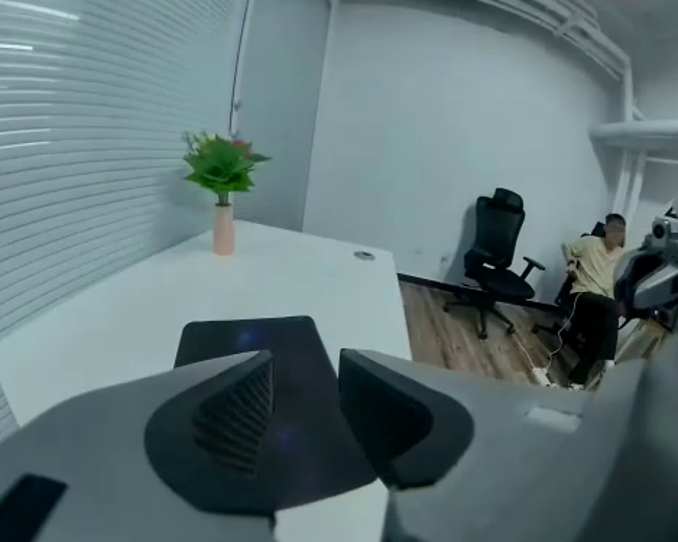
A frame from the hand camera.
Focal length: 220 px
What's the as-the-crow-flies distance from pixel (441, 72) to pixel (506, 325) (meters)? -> I get 2.401 meters.
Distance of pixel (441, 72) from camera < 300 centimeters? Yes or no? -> yes
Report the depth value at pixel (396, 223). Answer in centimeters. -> It's about 202.6 centimeters away.
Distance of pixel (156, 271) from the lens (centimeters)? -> That's 39.5 centimeters.
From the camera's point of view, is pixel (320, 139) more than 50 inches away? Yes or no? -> yes
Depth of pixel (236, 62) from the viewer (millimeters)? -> Maybe 493 millimeters.
